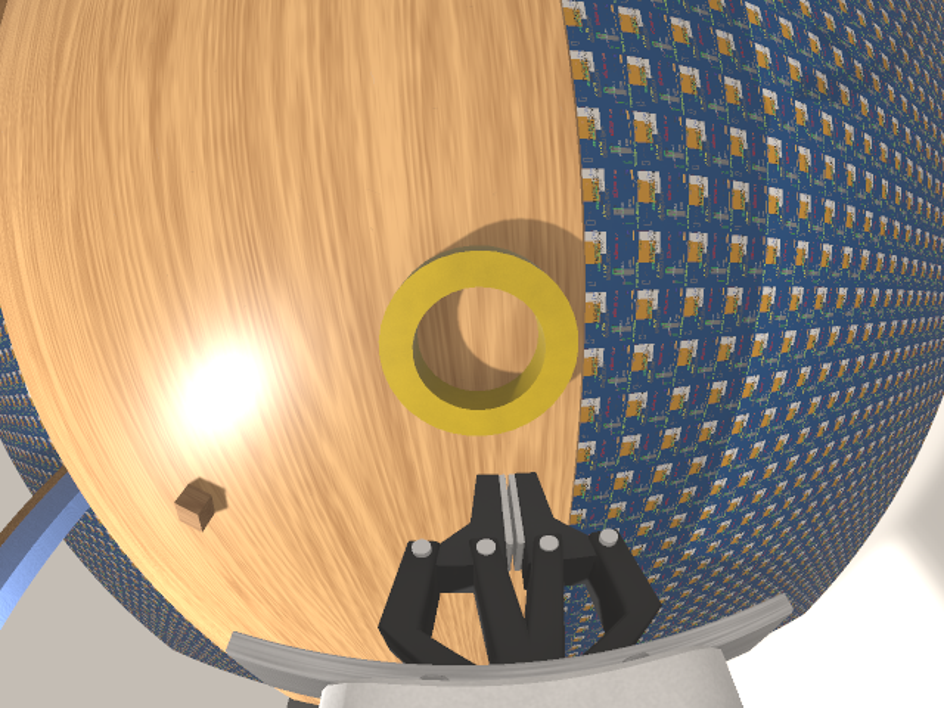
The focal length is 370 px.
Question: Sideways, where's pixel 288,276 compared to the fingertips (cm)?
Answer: 12.6 cm left

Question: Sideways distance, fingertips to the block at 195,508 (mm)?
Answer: 280 mm left

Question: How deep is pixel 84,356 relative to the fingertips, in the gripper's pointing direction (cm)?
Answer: 13.3 cm

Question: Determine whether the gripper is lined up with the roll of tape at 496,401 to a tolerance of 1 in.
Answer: No

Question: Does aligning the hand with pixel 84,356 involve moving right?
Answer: No

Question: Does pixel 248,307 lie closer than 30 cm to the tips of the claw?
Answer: Yes

